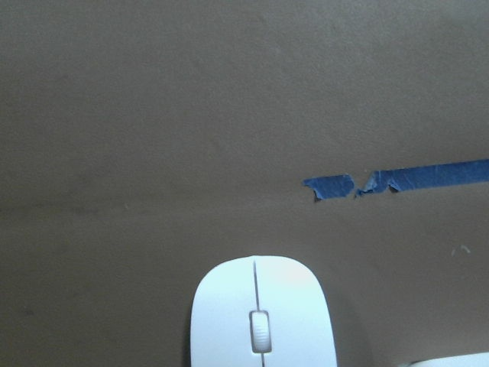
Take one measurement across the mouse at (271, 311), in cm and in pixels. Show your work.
Actual size: about 5.7 cm
Opposite edges: (192, 311), (328, 311)
Apparent size = 328 - 192 = 136 px
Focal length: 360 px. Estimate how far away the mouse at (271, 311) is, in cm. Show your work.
Depth = focal length * actual size / apparent size = 360 * 5.7 / 136 = 15.1 cm
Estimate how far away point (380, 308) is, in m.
0.156
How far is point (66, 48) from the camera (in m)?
0.165
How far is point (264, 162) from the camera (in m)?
0.160
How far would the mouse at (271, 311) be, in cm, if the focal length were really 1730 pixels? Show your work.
Depth = focal length * actual size / apparent size = 1730 * 5.7 / 136 = 72.5 cm
